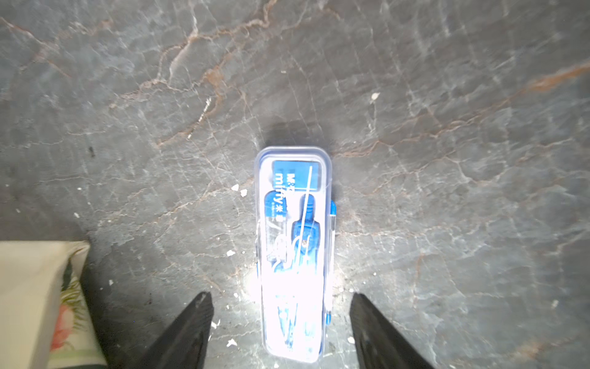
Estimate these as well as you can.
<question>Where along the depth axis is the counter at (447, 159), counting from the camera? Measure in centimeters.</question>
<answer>12.6</answer>
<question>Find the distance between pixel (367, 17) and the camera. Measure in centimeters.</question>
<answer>11.6</answer>
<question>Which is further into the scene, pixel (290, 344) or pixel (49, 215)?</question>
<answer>pixel (49, 215)</answer>
